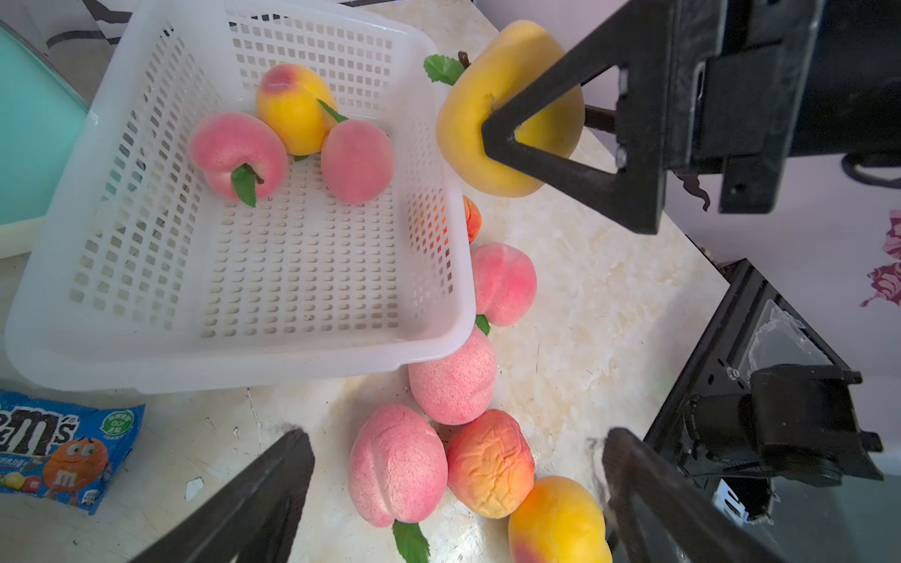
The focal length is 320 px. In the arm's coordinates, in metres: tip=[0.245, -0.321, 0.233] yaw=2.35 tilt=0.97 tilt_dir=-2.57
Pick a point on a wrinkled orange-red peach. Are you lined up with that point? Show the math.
Wrinkled orange-red peach: pixel (489, 463)
Spot straight below the gripper: (394, 445)
Offset right in the image ~ 0.076 m
Offset up in the image ~ -0.012 m
Image right, in the arm's axes = (cos(yaw), sin(yaw)) = (cos(2.35), sin(2.35)) = (-0.703, 0.711)
Image up, in the arm's axes = (-sin(yaw), cos(yaw)) = (-0.711, -0.703)
Move = offset right * image right + offset up * image up = 0.076 * (-0.703, 0.711) + (-0.012) * (-0.711, -0.703) = (-0.045, 0.062) m
New position = tip + move = (0.245, -0.321) + (-0.045, 0.062) = (0.200, -0.259) m
Distance to move = sqrt((-0.045)**2 + 0.062**2) = 0.077 m
Lined up (within 0.02 m)? 0.077 >= 0.02, so no
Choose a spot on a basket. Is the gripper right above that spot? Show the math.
Basket: pixel (244, 360)
Spot straight below the gripper: (394, 445)
Offset right in the image ~ -0.096 m
Offset up in the image ~ 0.043 m
Image right, in the arm's axes = (cos(yaw), sin(yaw)) = (cos(2.35), sin(2.35)) = (-0.703, 0.711)
Image up, in the arm's axes = (-sin(yaw), cos(yaw)) = (-0.711, -0.703)
Move = offset right * image right + offset up * image up = -0.096 * (-0.703, 0.711) + 0.043 * (-0.711, -0.703) = (0.037, -0.098) m
New position = tip + move = (0.245, -0.321) + (0.037, -0.098) = (0.282, -0.419) m
Distance to move = sqrt(0.037**2 + (-0.098)**2) = 0.105 m
Lined up (within 0.02 m)? 0.105 >= 0.02, so no
